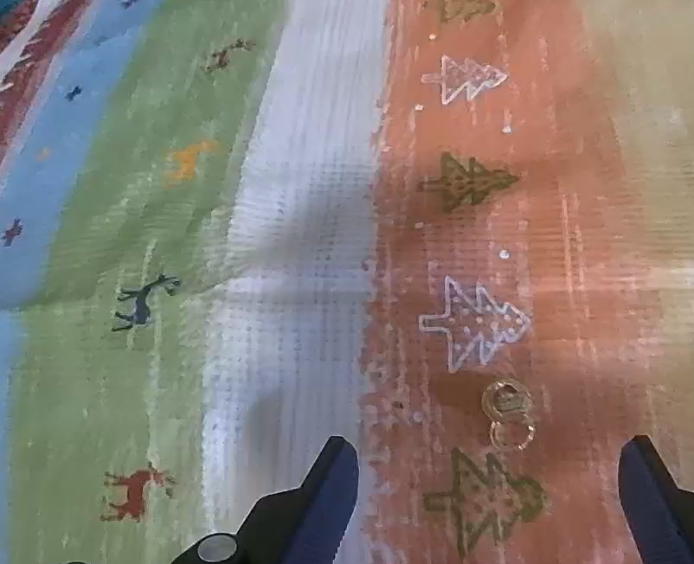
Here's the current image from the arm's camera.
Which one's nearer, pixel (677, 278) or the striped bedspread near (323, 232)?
pixel (677, 278)
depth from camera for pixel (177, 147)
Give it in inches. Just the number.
11
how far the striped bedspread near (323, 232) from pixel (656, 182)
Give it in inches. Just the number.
6
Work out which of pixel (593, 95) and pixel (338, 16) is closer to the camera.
pixel (593, 95)
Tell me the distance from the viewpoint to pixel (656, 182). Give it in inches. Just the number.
8
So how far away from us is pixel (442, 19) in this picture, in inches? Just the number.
11
